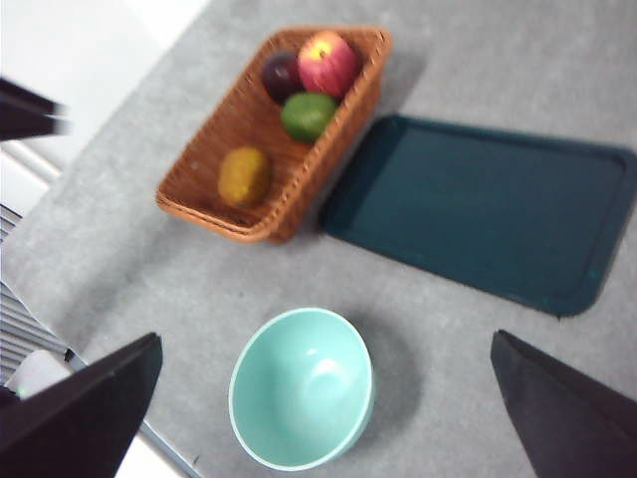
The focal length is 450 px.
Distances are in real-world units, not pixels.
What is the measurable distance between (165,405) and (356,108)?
0.367m

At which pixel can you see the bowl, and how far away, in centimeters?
[301,389], 39.3 centimeters

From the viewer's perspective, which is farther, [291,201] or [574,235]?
[291,201]

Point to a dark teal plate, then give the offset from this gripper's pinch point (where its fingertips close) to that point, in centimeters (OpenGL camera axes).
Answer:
[478, 209], offset (13.8, 5.6, -28.9)

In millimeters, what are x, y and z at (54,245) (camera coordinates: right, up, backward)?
(-400, -11, -663)

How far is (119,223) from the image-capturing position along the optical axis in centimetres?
62.7

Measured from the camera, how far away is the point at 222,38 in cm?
77.9

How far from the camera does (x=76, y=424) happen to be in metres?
0.088

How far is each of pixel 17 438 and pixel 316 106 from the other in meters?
0.455

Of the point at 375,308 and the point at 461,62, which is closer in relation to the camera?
the point at 375,308

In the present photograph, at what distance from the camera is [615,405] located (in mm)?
82

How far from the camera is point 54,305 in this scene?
593 mm

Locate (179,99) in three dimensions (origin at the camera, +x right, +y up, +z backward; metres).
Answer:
(-0.239, 0.226, -0.733)

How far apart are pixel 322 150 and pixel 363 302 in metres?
0.155

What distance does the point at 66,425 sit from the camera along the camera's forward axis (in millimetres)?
85

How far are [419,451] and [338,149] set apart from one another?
30.9 cm

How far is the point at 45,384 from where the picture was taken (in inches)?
20.56

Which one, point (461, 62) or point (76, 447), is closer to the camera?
point (76, 447)

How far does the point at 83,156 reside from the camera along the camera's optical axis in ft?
2.501
